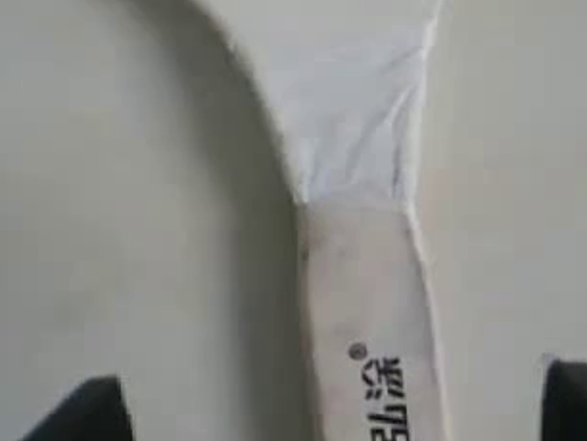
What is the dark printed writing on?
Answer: The dark writing is on the narrow part of the pale, handle-like object.
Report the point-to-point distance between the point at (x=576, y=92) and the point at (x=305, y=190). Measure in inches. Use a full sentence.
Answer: The distance of the point at (x=576, y=92) from the point at (x=305, y=190) is about 2.1 inches.
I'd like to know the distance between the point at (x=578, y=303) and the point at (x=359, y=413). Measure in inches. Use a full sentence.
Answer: The estimated distance from the point at (x=359, y=413) to the point at (x=578, y=303) is 1.9 inches.
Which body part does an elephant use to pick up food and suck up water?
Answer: An elephant uses its trunk.
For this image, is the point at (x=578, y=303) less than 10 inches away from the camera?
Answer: Yes.
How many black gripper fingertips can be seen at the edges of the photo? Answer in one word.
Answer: Two
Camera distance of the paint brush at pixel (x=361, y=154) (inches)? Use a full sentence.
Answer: From where the picture was taken, the paint brush at pixel (x=361, y=154) is about 6.6 inches away.
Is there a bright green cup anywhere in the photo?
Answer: No, there isn't.
